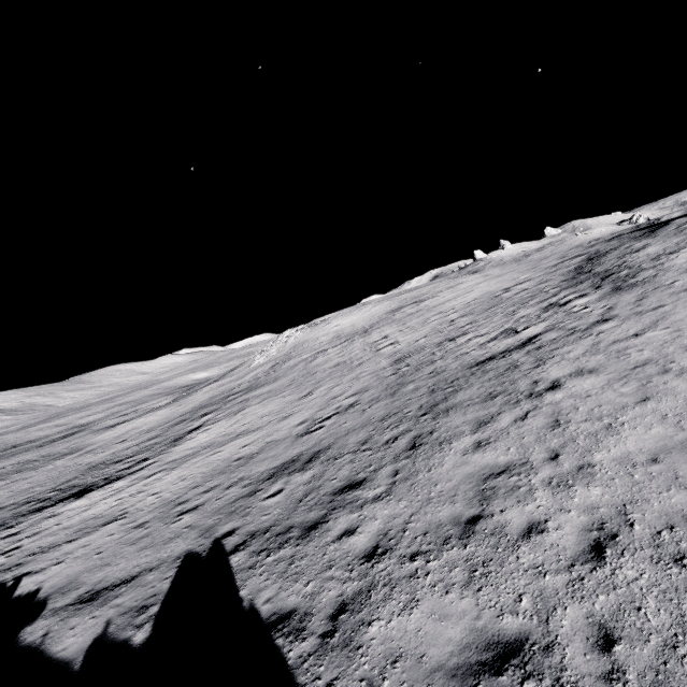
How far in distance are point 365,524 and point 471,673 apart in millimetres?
3931

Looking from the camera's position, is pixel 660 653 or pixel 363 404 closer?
pixel 660 653

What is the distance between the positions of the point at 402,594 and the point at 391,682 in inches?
54.3

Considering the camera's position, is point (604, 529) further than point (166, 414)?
No

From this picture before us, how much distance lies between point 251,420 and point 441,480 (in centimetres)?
1526

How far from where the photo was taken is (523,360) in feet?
45.2

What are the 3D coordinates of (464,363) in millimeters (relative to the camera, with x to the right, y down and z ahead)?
(5667, 969, 16003)

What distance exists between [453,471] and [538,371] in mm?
5818

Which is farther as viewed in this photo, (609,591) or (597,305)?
(597,305)

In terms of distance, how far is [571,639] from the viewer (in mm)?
4651

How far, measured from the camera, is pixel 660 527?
5591mm

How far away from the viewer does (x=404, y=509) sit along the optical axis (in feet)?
27.7

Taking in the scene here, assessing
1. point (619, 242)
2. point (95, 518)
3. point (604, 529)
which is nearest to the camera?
point (604, 529)

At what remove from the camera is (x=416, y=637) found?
17.8ft

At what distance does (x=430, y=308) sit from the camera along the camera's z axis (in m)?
32.9

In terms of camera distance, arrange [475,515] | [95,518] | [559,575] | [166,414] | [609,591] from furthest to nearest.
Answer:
[166,414] → [95,518] → [475,515] → [559,575] → [609,591]

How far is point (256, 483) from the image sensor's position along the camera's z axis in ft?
42.3

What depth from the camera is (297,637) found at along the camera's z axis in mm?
6168

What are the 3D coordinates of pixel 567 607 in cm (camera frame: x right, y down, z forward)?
(327, 387, 503)

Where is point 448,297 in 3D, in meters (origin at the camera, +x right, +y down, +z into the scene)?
(10.69, -4.64, 34.79)

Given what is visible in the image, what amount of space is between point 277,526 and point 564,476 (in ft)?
24.1

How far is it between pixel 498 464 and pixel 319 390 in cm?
1422

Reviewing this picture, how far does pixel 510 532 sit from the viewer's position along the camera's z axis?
660 cm
